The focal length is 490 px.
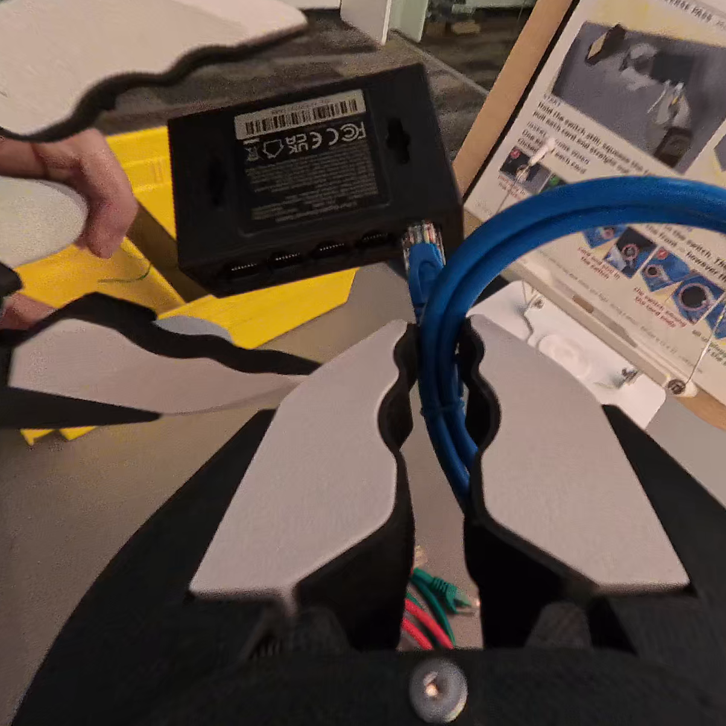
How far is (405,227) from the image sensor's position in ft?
0.466

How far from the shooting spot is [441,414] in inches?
5.35

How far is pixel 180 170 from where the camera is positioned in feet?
0.511

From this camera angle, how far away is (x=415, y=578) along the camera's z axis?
1.178 feet

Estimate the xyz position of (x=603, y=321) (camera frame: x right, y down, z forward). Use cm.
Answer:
(19.2, -3.3, 35.9)

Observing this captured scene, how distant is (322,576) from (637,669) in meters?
0.040

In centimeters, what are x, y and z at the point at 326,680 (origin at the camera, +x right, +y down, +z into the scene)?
(-0.3, 3.3, 5.3)

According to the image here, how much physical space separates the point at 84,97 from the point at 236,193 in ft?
0.134

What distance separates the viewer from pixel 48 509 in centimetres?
37.2

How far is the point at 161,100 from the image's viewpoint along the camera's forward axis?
7.227ft

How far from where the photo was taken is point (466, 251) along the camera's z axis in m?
0.116

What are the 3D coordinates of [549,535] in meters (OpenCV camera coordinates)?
(0.027, 0.025, 0.067)

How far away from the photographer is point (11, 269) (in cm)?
15.9

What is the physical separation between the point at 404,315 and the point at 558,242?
0.657 ft

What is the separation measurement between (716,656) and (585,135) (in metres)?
0.387

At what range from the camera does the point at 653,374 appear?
0.333 m

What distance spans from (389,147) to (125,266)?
415 millimetres
